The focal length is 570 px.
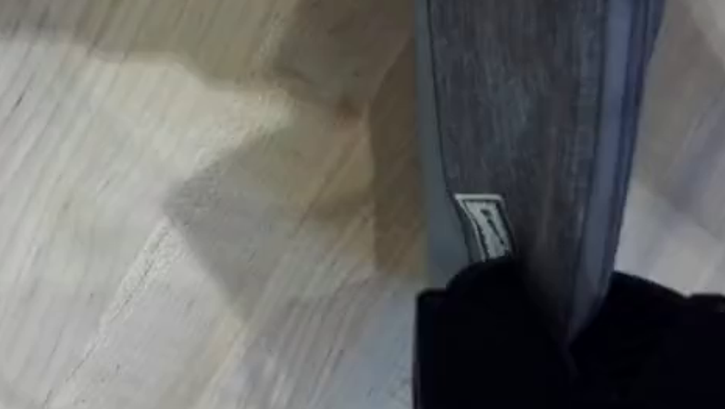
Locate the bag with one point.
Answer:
[485,230]

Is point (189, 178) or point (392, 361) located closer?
point (189, 178)

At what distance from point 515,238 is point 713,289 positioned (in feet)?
0.553

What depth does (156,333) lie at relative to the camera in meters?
0.222

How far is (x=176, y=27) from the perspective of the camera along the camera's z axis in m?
0.208

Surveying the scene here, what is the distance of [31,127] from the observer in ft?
0.668

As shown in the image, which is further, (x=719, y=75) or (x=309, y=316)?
(x=719, y=75)

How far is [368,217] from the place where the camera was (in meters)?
0.233

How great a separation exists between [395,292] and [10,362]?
5.71 inches

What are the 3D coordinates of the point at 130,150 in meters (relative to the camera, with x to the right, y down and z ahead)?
(-0.083, -0.019, 0.211)

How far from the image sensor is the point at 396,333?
243 mm

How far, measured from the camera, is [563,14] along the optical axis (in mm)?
155

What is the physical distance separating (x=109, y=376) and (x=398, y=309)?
0.115m

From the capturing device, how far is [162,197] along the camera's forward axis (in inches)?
8.48

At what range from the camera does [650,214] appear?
10.26 inches

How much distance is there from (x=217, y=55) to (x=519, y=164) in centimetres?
11.6

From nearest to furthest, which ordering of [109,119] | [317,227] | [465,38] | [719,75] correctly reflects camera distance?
[465,38] < [109,119] < [317,227] < [719,75]

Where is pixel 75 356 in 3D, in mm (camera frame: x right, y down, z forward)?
(-106, 57, 218)
